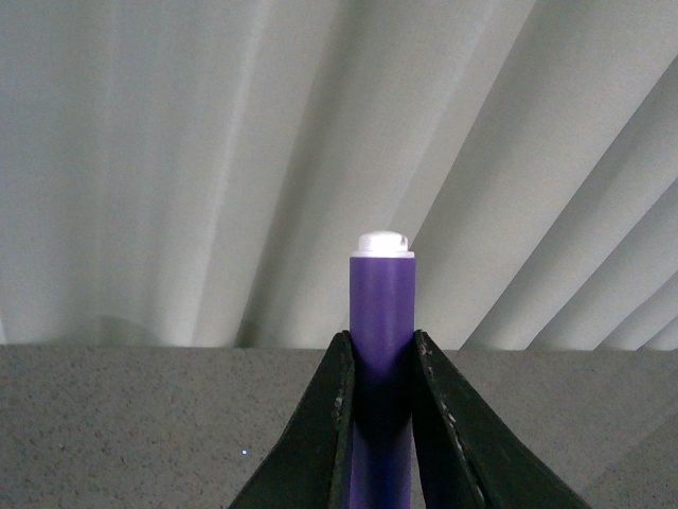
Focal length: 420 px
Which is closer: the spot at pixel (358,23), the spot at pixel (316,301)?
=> the spot at pixel (358,23)
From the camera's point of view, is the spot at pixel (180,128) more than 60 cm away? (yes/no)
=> no
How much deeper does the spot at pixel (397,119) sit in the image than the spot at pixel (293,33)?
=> 6.5 cm
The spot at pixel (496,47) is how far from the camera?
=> 33.3 cm
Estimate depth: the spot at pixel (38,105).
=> 27.4 cm
